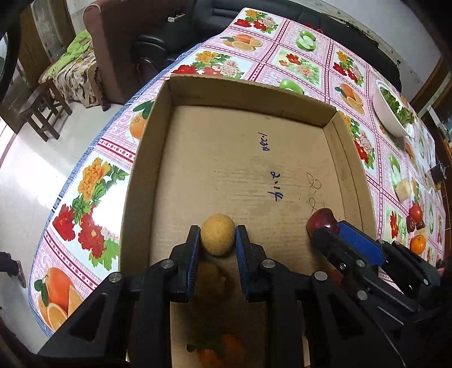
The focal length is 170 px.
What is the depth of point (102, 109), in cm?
115.0
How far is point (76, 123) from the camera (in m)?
1.10
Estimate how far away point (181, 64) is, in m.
0.22
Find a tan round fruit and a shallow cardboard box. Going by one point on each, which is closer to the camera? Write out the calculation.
Tan round fruit: pixel (217, 236), depth ≈ 10.8 cm
Shallow cardboard box: pixel (249, 96), depth ≈ 16.6 cm
Compare the depths: 10.8 < 16.6
Closer to the camera: tan round fruit
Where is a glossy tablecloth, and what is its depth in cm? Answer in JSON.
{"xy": [84, 198], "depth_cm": 13.0}
